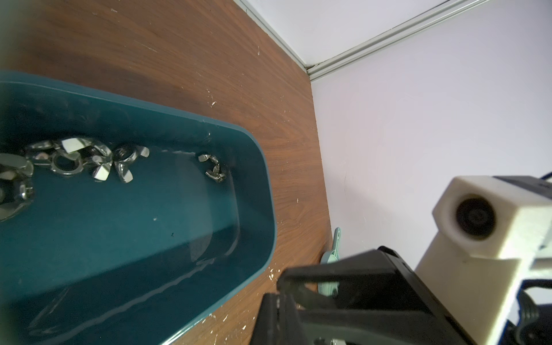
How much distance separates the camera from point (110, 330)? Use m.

approx. 0.147 meters

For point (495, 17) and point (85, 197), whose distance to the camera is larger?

point (495, 17)

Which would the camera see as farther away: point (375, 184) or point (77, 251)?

point (375, 184)

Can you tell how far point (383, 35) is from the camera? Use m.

approx. 0.580 meters

